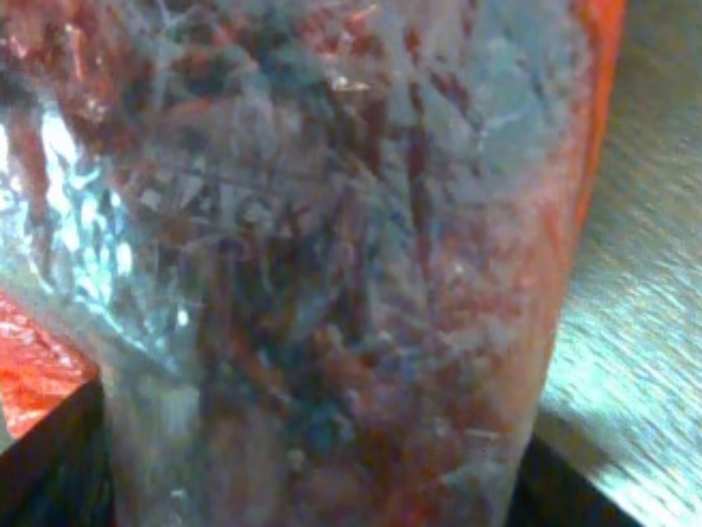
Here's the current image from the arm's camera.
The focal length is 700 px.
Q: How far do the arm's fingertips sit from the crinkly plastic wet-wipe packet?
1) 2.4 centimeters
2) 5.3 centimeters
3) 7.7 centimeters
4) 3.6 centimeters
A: 2
